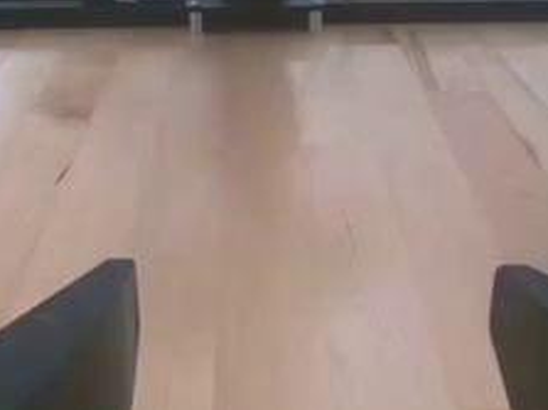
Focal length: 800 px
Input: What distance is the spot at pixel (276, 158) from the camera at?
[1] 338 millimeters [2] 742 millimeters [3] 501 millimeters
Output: 3
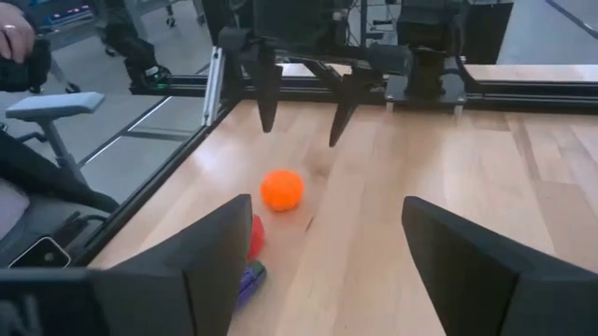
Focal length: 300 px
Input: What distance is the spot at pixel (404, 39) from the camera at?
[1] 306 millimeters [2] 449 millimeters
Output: 2
